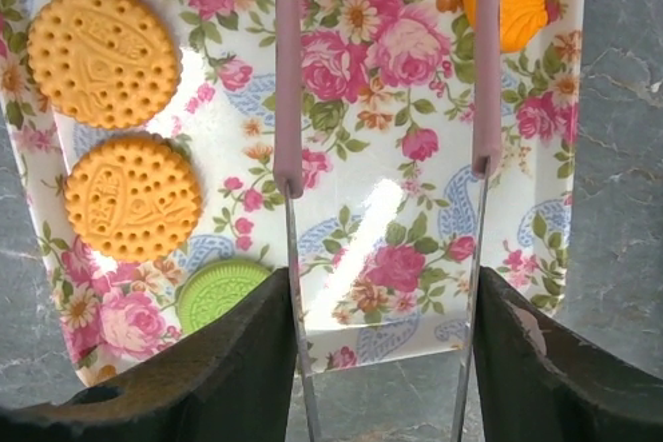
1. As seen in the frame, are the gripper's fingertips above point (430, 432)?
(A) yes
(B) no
A
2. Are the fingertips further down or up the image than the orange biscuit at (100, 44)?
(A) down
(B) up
A
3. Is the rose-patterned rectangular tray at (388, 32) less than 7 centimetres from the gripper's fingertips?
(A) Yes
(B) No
B
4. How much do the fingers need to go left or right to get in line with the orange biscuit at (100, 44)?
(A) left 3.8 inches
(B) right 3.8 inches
A
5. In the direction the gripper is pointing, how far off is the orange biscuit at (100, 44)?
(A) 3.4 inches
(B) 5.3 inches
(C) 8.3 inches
A
